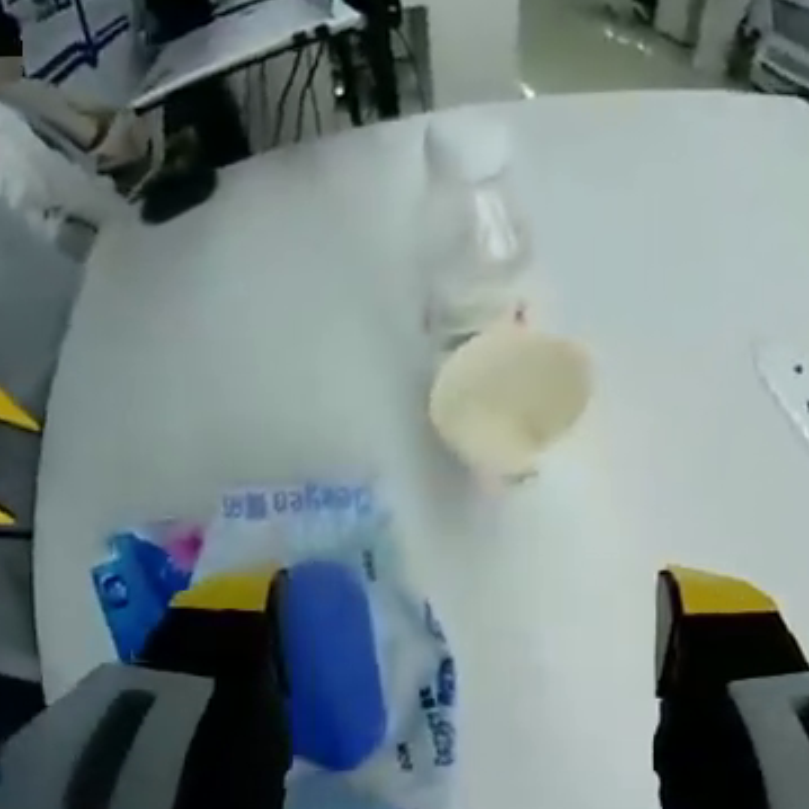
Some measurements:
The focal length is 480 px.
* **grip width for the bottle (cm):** 5
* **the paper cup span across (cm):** 6
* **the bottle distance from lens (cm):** 19
